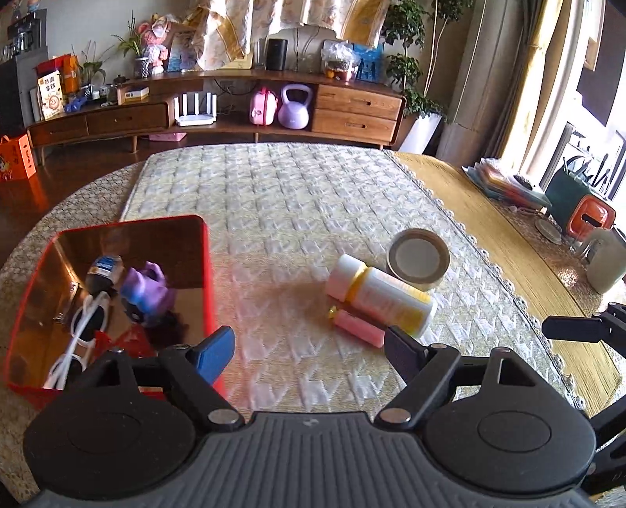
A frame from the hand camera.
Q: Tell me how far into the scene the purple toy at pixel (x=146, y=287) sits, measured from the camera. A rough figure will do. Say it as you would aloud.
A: twenty-one centimetres
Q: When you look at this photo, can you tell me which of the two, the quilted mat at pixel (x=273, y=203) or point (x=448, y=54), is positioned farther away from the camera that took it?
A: point (x=448, y=54)
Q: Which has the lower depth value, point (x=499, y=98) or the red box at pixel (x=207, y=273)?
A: the red box at pixel (x=207, y=273)
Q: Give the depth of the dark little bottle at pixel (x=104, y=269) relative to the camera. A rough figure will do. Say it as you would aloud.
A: twenty-five centimetres
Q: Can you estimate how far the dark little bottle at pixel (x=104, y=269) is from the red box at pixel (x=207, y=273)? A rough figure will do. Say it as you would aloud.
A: fourteen centimetres
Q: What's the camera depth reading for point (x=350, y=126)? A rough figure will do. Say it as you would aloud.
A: one hundred fifty-five centimetres
